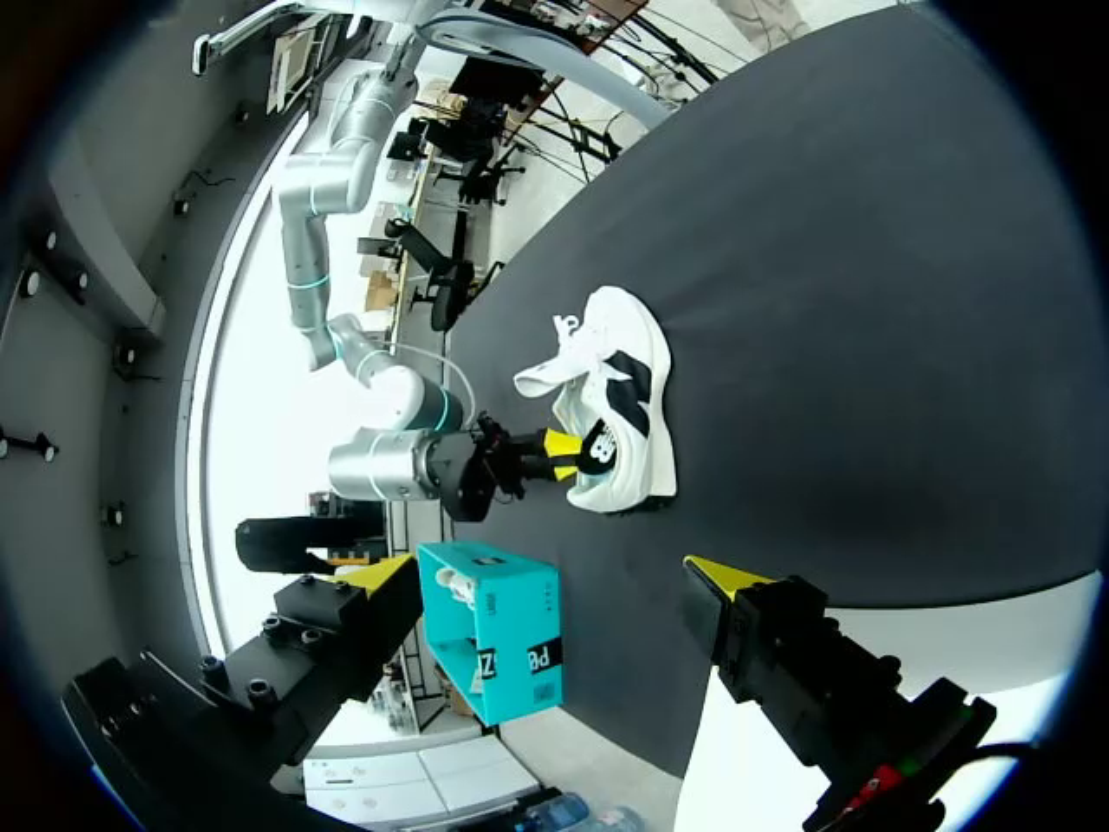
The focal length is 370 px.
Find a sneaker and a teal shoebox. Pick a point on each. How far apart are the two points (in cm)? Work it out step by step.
Sneaker: at (610, 368), depth ≈ 40.7 cm
Teal shoebox: at (498, 649), depth ≈ 50.3 cm
Offset in the image plane ≈ 44.8 cm
Depth offset = 50.3 - 40.7 = 9.6 cm
Distance = sqrt(offset in the image plane^2 + depth offset^2) = sqrt(44.8^2 + 9.6^2) = 45.8 cm
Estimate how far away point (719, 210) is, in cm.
35.3
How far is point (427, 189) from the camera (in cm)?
355.1
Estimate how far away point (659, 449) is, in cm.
41.0
